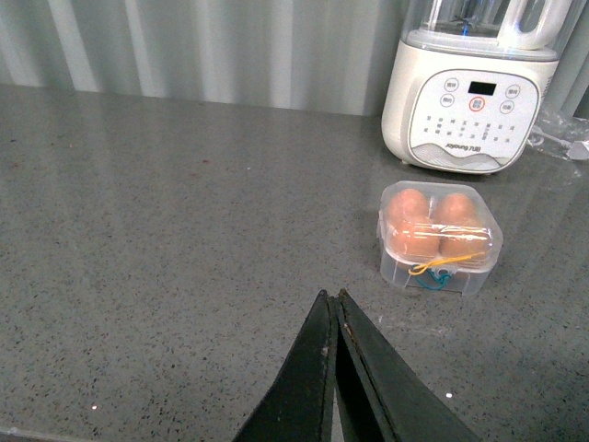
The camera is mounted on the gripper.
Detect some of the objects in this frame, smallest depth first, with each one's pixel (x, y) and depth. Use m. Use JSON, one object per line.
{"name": "brown egg", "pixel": [470, 238], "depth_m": 0.309}
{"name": "clear plastic egg container", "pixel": [433, 237], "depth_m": 0.313}
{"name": "brown egg", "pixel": [416, 238], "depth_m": 0.315}
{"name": "brown egg", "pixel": [408, 203], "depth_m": 0.348}
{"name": "brown egg", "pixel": [454, 208], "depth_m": 0.354}
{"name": "white blender", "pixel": [469, 81], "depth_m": 0.460}

